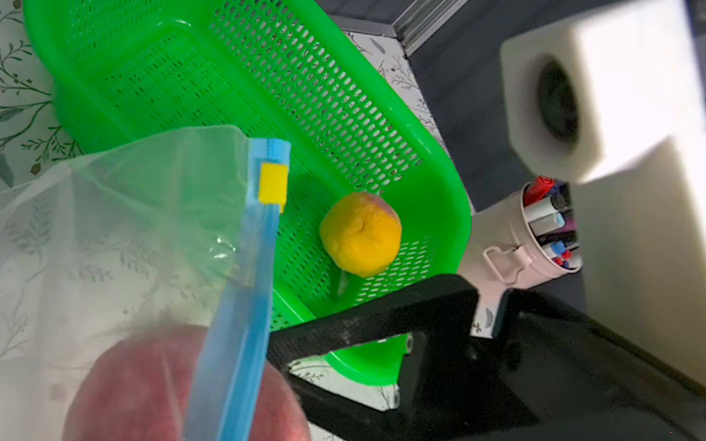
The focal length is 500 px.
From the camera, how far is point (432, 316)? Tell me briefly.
Roughly 6.5 inches.

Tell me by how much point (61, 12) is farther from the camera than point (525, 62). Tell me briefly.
Point (61, 12) sits 7.7 inches further back.

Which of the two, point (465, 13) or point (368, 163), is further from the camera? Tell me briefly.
Point (465, 13) is deeper.

